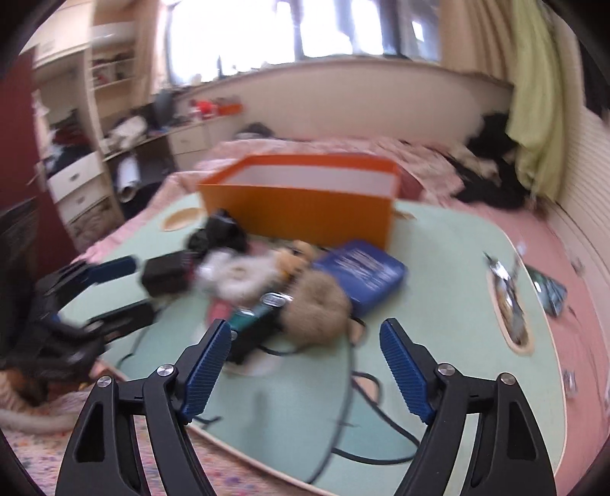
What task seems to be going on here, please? It looks like the items piled on the table are being picked up, perhaps to be put in the orange box.
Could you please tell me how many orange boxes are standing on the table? One orange box.
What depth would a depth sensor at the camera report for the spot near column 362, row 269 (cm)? 18.9
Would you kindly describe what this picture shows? A gripper with blue pads reaches over a pale green table holding a pile of small mixed items and an orange box with a white interior, in a cluttered room with a bright window.
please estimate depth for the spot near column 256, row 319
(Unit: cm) 15.1
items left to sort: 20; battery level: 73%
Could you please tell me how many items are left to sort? There are 20 items left to sort.
